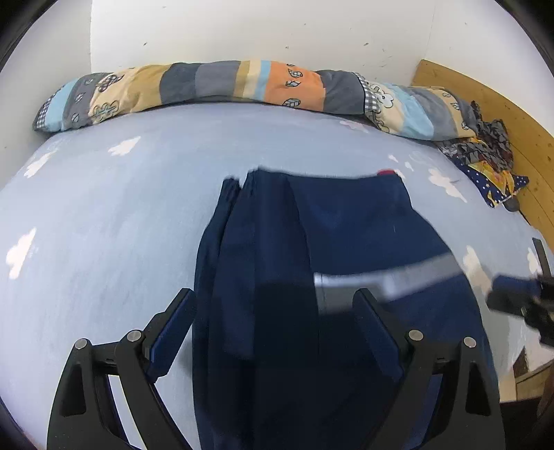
pixel 134,218 depth estimate:
212 mm
depth offset pixel 314,179 relative to pixel 226,401:
103 mm
pixel 333,168 range from camera:
339 mm
distance pixel 314,179 to pixel 215,242:
110 mm
camera depth of pixel 331,63:
870 mm
pixel 134,218 → pixel 226,401 length:
215 mm
